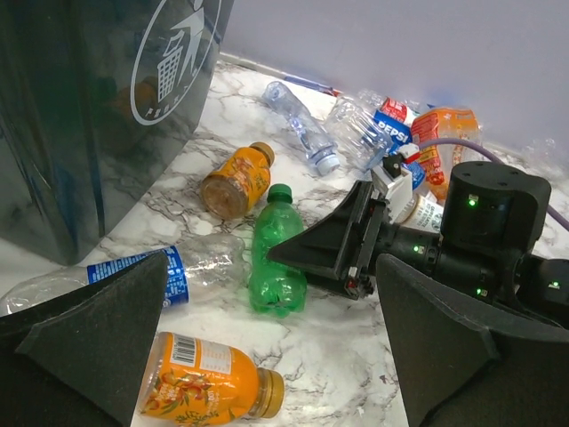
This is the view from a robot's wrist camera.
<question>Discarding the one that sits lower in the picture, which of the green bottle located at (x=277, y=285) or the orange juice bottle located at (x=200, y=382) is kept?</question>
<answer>the green bottle</answer>
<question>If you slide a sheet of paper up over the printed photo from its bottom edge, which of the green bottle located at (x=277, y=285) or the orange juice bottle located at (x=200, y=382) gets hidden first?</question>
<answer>the orange juice bottle</answer>
